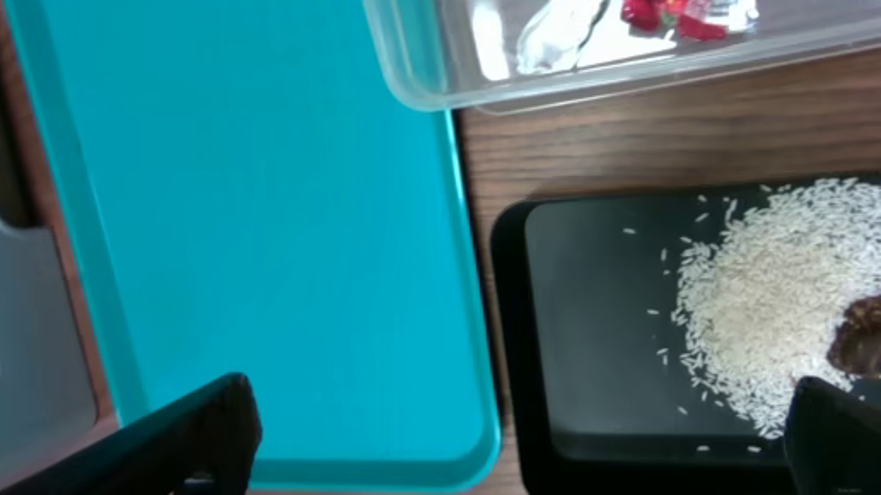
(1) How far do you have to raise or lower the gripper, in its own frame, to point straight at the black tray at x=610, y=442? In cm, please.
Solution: down: 21 centimetres
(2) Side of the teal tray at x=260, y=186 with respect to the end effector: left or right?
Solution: left
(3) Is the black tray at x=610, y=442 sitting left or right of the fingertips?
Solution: right
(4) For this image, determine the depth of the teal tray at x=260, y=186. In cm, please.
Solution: around 37 centimetres
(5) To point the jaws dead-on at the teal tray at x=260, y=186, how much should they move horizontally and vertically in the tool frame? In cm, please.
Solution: left: 18 centimetres / down: 7 centimetres
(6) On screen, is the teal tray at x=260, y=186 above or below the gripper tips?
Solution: above
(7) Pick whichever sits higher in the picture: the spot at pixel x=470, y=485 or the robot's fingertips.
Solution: the robot's fingertips
